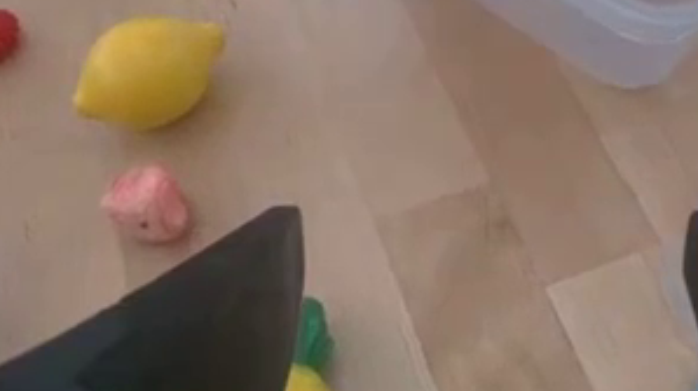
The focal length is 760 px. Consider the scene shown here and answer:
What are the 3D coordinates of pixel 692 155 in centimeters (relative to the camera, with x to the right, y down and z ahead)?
(13.3, -1.5, 28.3)

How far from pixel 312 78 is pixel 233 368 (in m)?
0.262

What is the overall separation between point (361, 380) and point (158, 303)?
0.636 feet

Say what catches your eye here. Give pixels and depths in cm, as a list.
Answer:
- lemon [148,71]: 30.0 cm

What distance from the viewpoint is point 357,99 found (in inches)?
12.63

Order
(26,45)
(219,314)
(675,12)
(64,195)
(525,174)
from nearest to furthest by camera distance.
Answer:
(219,314)
(675,12)
(525,174)
(64,195)
(26,45)

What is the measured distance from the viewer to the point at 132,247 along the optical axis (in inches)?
11.87

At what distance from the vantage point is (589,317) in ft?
0.852

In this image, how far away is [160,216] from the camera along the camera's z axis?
0.286m

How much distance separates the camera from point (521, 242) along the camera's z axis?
0.277 m

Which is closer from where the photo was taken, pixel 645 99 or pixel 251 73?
pixel 645 99

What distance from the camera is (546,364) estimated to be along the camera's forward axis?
255 mm

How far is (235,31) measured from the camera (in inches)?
13.78

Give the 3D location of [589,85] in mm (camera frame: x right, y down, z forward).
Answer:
(100, -46, 307)

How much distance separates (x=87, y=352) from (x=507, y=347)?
210 mm

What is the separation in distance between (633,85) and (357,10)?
12.9 cm

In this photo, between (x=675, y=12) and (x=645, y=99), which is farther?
(x=645, y=99)

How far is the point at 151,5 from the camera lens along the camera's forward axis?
367 mm
